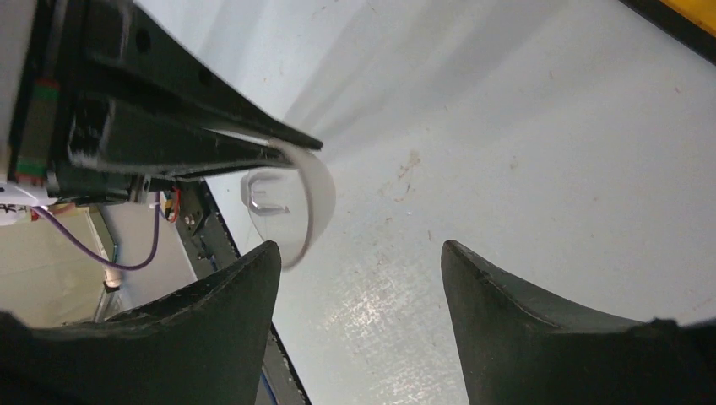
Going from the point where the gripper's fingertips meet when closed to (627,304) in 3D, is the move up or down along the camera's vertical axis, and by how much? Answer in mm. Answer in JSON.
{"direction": "down", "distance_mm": 36}

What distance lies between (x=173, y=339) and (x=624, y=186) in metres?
0.209

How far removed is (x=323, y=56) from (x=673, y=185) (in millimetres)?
255

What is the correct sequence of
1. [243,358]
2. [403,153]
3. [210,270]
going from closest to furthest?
1. [243,358]
2. [403,153]
3. [210,270]

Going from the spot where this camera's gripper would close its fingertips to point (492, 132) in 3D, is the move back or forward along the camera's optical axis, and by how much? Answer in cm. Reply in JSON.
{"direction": "forward", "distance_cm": 7.5}

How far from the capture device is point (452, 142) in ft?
0.798

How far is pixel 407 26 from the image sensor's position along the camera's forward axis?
0.253 meters

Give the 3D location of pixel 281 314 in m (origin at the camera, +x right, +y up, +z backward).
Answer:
(-0.089, -0.124, -0.406)

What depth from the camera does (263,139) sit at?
18.7cm

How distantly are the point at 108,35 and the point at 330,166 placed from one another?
0.218m

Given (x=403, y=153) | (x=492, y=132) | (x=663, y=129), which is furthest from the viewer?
(x=403, y=153)

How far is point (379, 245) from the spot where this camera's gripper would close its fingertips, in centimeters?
14.9

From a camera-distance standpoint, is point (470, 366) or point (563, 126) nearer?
point (470, 366)

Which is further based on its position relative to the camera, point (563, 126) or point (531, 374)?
point (563, 126)

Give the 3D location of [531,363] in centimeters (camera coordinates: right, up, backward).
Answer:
(3.3, -3.1, -6.9)

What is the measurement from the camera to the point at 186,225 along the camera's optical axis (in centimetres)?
50.9

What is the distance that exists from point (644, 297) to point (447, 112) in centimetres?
15.1

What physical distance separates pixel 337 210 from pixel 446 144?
4.71 inches

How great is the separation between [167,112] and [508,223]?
0.195 meters

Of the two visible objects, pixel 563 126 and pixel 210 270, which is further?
pixel 210 270

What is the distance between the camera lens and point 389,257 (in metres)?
0.292

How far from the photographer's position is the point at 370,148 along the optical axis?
0.290m

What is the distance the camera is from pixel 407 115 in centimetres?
26.3

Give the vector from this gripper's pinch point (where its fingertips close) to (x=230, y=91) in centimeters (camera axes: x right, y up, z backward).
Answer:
(-5.7, 6.7, -1.0)

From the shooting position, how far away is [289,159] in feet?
0.646

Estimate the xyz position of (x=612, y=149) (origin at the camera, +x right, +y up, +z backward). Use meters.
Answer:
(0.129, 0.027, -0.185)

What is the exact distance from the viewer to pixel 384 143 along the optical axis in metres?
0.280
